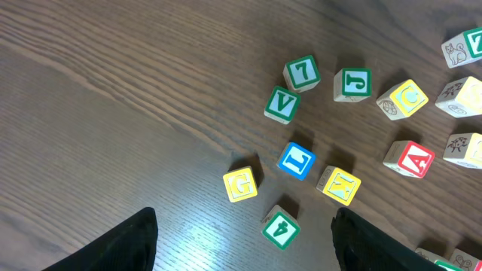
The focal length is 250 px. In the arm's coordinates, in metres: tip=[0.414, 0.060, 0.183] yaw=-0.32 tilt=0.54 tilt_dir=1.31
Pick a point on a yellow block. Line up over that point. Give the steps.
Yellow block: at (239, 183)
Spot straight below the gripper: (247, 181)
Offset right in the picture ≈ -0.008 m
Offset up in the picture ≈ -0.003 m
Picture right, in the arm's axes = (cos(yaw), sin(yaw)) = (cos(-0.32), sin(-0.32)) = (0.949, -0.315)
Picture up, in the arm's axes = (-sin(yaw), cos(yaw)) = (0.315, 0.949)
Move = offset right · picture right + offset up · picture up = -0.008 · (0.949, -0.315) + (-0.003) · (0.315, 0.949) = (-0.009, 0.000) m
Goal = tip + move = (0.414, 0.060) + (-0.009, 0.000) = (0.405, 0.060) m
Distance to move = √((-0.009)² + 0.000²) = 0.009 m
Already lined up (within 0.02 m)? 0.009 < 0.02, so yes
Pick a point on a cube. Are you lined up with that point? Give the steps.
Cube: at (300, 71)
Spot straight below the gripper: (247, 181)
Offset right in the picture ≈ 0.055 m
Offset up in the picture ≈ 0.115 m
Picture right, in the arm's axes = (cos(yaw), sin(yaw)) = (cos(-0.32), sin(-0.32)) = (0.949, -0.315)
Picture up, in the arm's axes = (-sin(yaw), cos(yaw)) = (0.315, 0.949)
Move = offset right · picture right + offset up · picture up = 0.055 · (0.949, -0.315) + 0.115 · (0.315, 0.949) = (0.088, 0.092) m
Goal = tip + move = (0.414, 0.060) + (0.088, 0.092) = (0.502, 0.152) m
Distance to move = √(0.088² + 0.092²) = 0.127 m
Lined up (within 0.02 m)? 0.127 ≥ 0.02, so no
